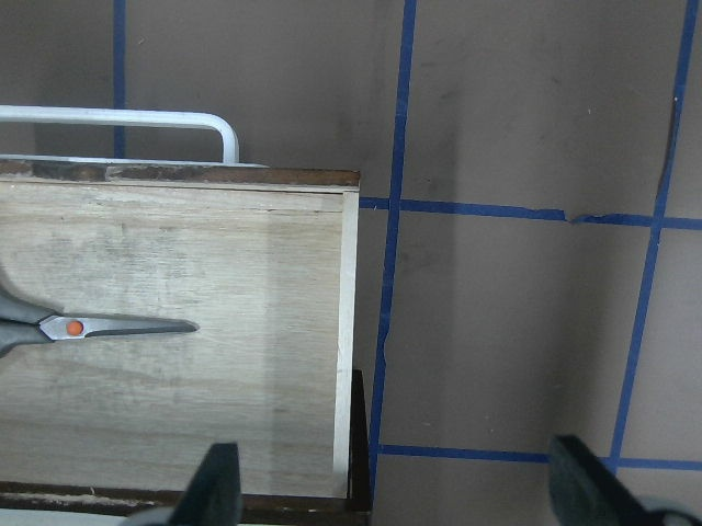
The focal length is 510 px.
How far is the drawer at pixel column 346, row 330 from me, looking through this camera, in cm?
31.0 cm
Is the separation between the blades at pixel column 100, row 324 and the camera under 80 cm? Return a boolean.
true
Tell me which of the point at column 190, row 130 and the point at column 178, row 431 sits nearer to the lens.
the point at column 178, row 431
